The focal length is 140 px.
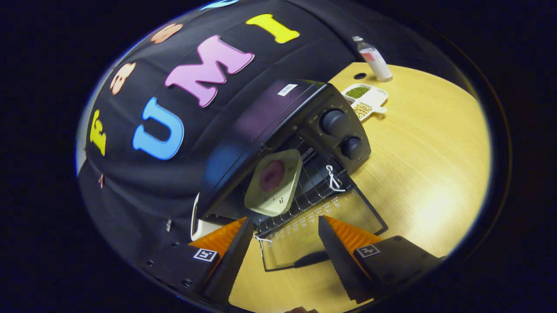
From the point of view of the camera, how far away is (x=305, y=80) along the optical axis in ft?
0.577

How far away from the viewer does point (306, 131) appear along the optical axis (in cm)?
16.1

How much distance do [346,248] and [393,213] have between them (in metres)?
0.161

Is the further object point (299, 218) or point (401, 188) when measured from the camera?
point (299, 218)

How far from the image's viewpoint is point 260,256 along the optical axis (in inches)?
11.60

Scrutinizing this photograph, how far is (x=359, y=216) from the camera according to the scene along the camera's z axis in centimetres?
20.5

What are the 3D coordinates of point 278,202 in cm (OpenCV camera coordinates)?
(-0.7, 8.3, 24.8)

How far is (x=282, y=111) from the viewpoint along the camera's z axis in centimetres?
16.3

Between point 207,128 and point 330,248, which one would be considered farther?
point 207,128

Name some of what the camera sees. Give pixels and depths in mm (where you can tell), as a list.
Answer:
- table (417, 174)
- small white divided tray (367, 99): 302 mm
- clear bottle (373, 59)
- toaster oven (278, 143): 160 mm

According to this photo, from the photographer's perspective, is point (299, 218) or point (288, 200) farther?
point (299, 218)

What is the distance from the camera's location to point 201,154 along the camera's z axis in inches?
26.14

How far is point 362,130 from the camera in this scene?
7.27 inches

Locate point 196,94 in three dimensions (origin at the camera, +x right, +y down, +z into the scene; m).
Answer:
(-0.398, -0.364, 0.502)

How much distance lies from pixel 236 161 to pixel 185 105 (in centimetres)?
60.4

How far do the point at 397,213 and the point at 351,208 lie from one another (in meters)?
0.089

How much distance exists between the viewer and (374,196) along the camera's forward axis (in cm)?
20.5

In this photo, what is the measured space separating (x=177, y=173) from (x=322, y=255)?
0.821 meters
